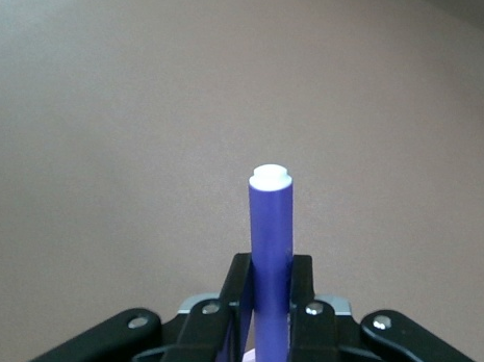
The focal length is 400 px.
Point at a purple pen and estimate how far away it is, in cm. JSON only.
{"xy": [269, 228], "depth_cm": 13.9}
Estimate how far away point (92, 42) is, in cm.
34.9
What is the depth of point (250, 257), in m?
0.160
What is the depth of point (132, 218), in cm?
28.8
